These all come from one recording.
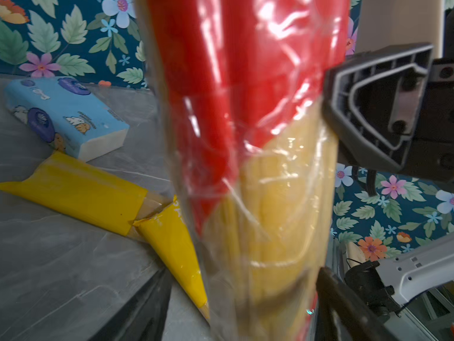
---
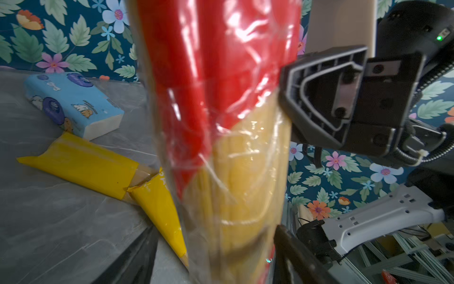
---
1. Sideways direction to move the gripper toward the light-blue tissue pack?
left
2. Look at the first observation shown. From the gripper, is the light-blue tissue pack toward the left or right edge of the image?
left
